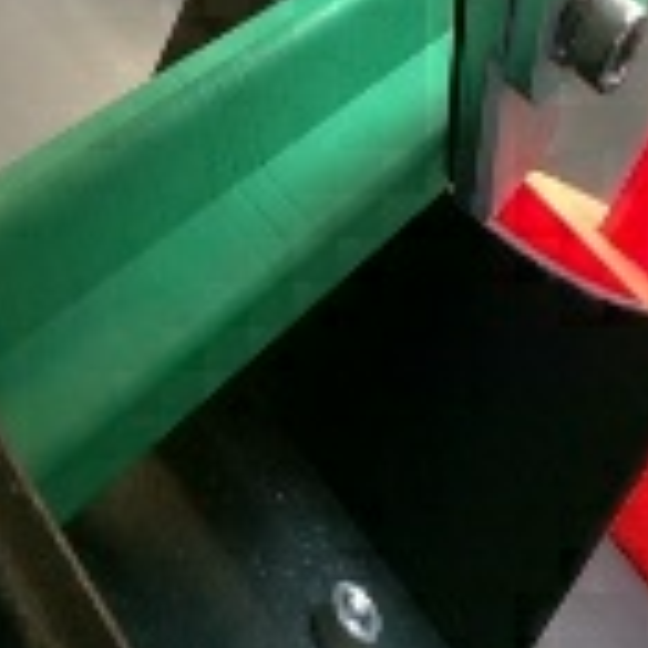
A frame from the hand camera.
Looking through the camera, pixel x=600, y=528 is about 147 mm away.
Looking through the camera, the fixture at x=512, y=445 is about 153 mm away.
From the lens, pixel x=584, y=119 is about 565 mm away.
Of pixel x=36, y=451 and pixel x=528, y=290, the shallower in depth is pixel x=36, y=451.
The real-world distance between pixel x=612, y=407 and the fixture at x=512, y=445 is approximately 18 mm.
